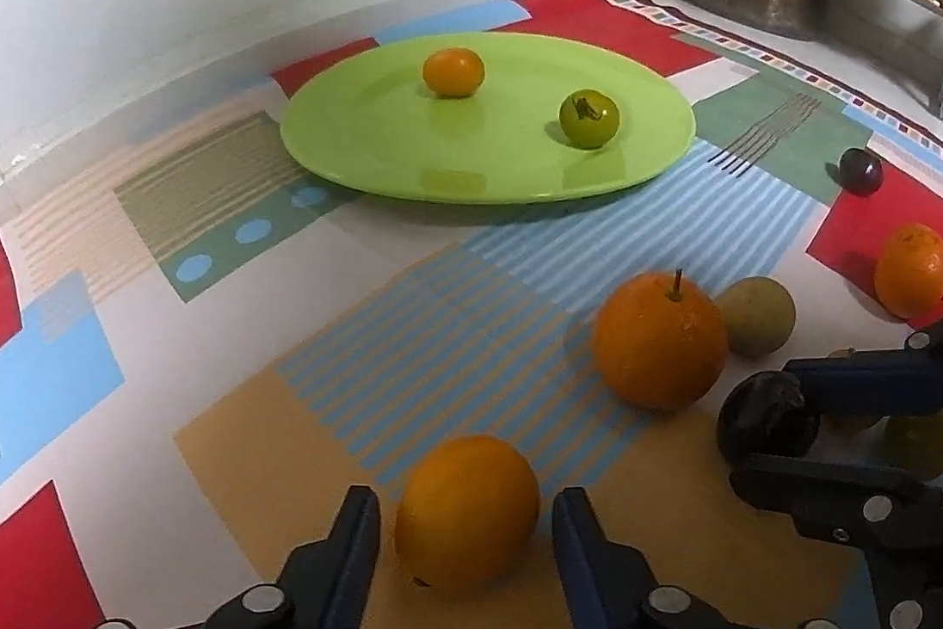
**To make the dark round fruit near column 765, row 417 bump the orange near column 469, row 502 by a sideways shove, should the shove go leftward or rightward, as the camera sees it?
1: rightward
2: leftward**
2: leftward

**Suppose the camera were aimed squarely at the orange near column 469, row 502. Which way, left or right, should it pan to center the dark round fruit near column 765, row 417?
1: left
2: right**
2: right

